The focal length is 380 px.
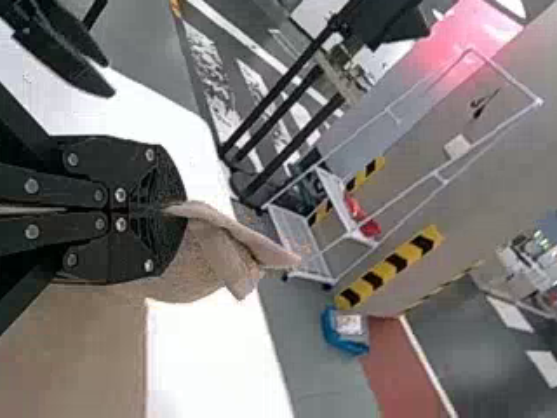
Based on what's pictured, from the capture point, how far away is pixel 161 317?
46.1 cm

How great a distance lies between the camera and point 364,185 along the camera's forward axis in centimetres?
251.7

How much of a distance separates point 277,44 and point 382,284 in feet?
20.910

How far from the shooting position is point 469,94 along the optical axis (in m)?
2.127

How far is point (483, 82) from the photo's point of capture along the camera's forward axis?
208.4 centimetres

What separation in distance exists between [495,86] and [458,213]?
0.759 m

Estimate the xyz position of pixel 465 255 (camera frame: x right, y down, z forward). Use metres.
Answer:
(1.228, 0.303, 2.370)

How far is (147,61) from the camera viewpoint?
9.438 feet

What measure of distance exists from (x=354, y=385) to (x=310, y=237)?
992mm

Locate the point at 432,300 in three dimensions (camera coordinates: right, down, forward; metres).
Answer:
(1.637, 0.971, 3.873)

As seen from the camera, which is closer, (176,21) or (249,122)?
(249,122)

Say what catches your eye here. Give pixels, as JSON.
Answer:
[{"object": "towel", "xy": [218, 249]}]

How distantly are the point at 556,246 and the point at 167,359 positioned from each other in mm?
13591

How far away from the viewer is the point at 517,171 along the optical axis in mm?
1824

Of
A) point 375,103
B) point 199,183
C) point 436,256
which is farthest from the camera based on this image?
point 375,103

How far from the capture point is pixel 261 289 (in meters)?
2.005

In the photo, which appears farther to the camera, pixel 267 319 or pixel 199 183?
pixel 267 319

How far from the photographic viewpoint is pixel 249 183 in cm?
255.5
